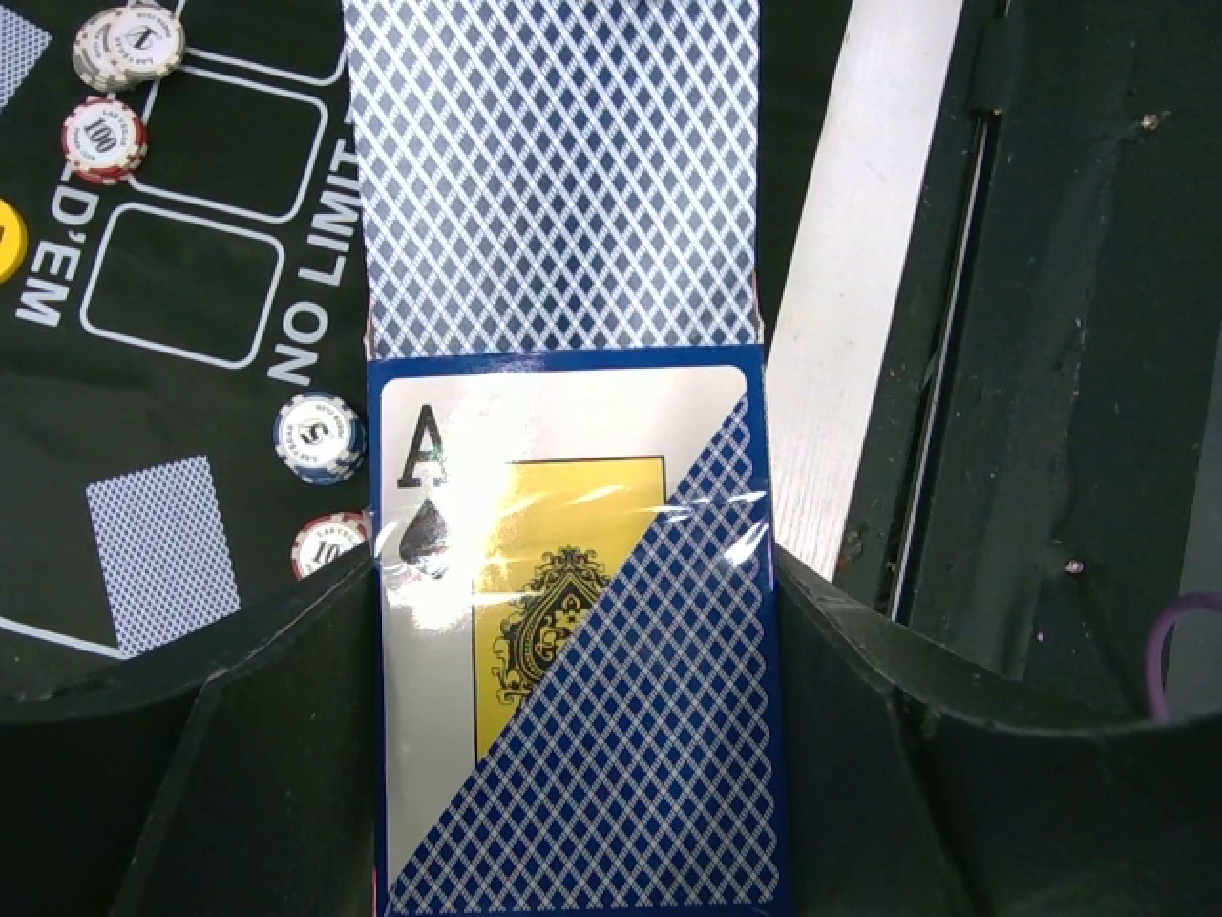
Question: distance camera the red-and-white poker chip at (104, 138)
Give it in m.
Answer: 0.381

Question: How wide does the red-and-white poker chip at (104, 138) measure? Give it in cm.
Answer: 4.3

